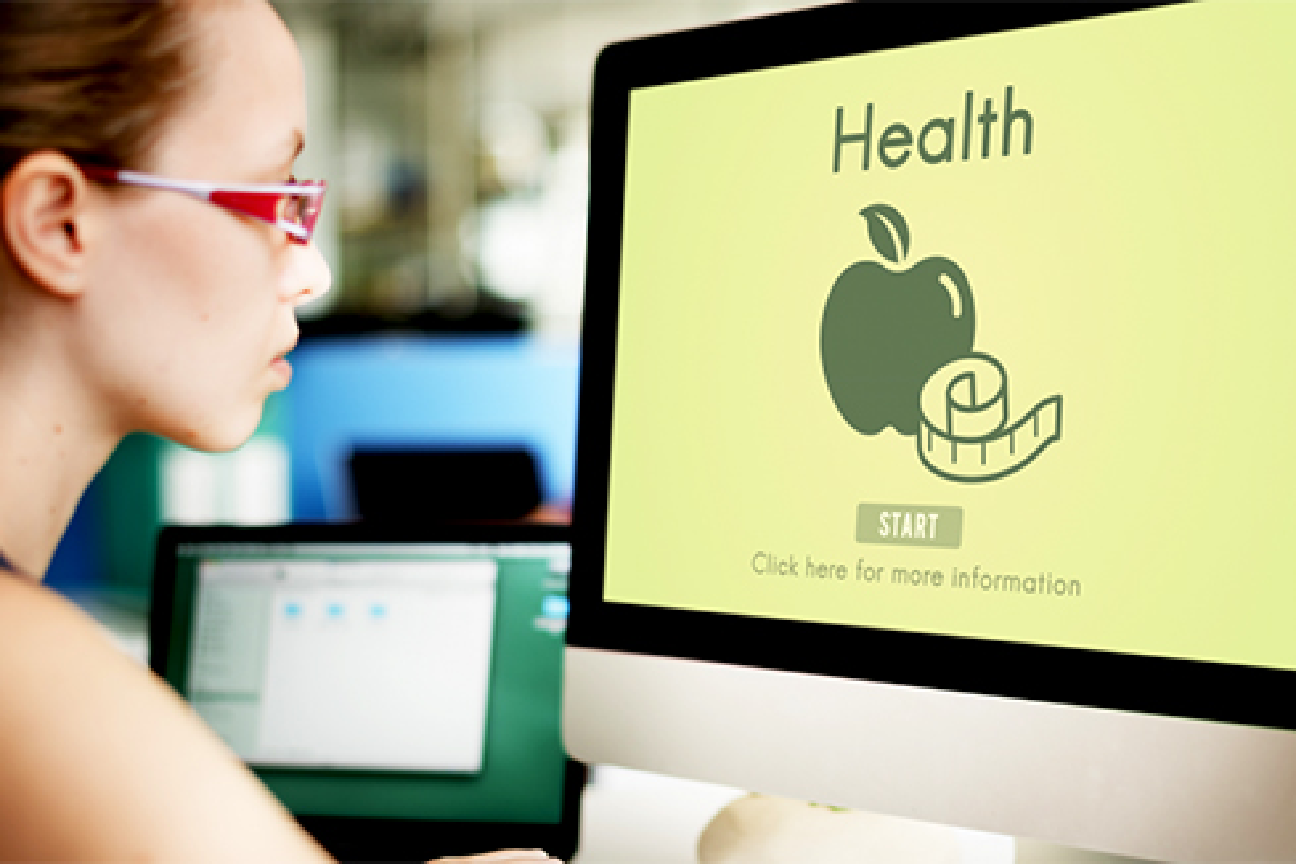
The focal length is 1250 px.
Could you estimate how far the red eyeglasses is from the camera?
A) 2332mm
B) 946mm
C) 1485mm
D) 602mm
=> D)
